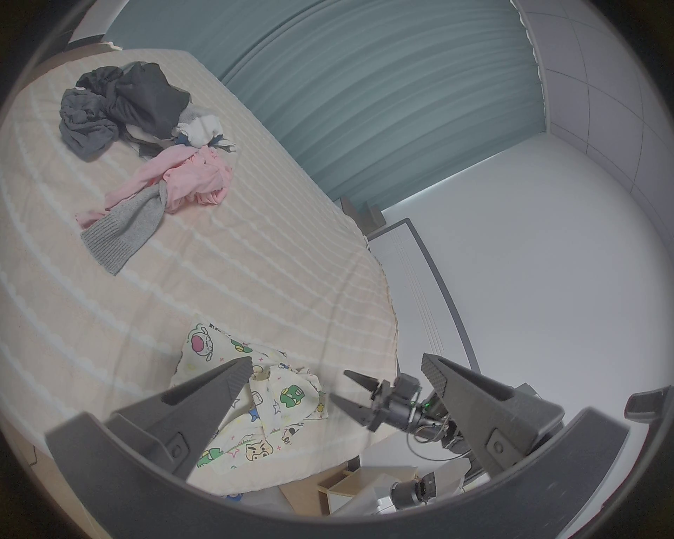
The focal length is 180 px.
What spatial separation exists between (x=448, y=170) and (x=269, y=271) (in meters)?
1.88

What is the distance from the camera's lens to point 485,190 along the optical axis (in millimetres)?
1204

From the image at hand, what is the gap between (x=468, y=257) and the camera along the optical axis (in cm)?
106.1

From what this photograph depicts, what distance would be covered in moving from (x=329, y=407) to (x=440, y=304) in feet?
2.96

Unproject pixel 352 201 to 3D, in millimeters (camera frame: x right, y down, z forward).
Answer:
(166, -694, 1800)

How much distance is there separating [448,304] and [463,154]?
143.9 cm

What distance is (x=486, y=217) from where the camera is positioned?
1.11 m

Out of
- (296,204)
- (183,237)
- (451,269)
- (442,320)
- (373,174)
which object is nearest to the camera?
(183,237)

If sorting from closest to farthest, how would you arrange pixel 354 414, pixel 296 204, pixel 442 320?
pixel 354 414 → pixel 296 204 → pixel 442 320

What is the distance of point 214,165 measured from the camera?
1.093ft

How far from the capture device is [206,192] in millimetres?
329

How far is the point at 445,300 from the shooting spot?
1.01 m

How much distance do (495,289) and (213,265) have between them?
132.3 centimetres

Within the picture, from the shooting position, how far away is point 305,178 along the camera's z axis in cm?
110.7

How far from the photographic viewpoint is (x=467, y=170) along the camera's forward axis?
4.676ft

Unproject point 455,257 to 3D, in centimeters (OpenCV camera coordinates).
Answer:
(82.6, -8.3, 111.7)

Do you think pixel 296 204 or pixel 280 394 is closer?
pixel 280 394

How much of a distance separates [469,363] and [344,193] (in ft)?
5.52

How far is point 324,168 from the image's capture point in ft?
4.65

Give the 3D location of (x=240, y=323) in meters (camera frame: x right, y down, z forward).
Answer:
(-0.201, 0.114, 0.349)

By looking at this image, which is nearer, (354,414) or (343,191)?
(354,414)

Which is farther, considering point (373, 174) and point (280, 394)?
point (373, 174)

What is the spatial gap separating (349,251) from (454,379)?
0.98 metres
